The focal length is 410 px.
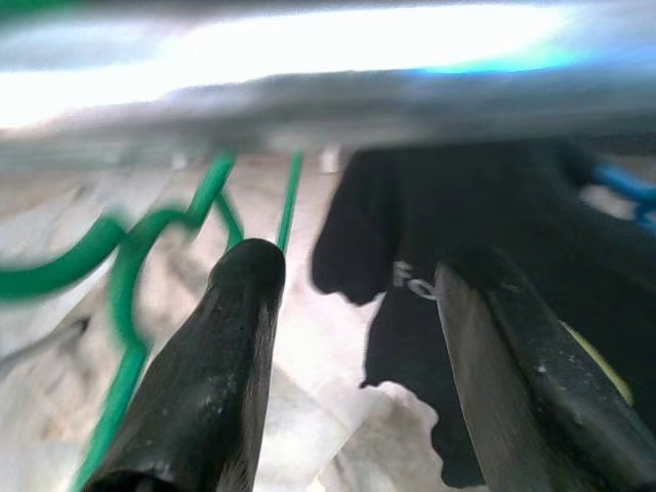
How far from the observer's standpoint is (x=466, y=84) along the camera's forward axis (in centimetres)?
6.6

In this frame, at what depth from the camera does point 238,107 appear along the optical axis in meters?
0.071

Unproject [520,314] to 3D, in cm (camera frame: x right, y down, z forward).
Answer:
(3.2, 1.1, 6.8)

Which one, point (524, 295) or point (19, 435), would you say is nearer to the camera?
point (524, 295)

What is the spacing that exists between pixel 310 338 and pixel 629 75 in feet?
2.681

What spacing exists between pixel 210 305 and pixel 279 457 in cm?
77.8

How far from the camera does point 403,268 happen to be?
0.360 metres

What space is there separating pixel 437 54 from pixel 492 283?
0.135 feet

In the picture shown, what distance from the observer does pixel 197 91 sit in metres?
0.070

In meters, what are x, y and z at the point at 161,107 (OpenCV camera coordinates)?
(-0.028, -0.024, 0.071)

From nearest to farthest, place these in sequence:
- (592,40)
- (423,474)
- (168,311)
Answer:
(592,40), (423,474), (168,311)

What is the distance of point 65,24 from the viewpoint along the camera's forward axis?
0.067m

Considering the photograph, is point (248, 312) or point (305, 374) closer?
point (248, 312)

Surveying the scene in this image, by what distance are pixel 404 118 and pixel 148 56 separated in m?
0.044

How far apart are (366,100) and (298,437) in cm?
79.1

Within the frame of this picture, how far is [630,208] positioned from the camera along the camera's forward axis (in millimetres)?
165

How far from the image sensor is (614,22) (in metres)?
0.061

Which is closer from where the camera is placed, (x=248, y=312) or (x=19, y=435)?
(x=248, y=312)

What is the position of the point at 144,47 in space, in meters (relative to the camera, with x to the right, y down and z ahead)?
(-0.030, -0.033, 0.068)

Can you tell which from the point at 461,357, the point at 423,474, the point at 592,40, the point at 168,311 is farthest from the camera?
the point at 168,311

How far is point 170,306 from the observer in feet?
2.915

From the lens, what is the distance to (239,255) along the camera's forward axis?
0.292ft
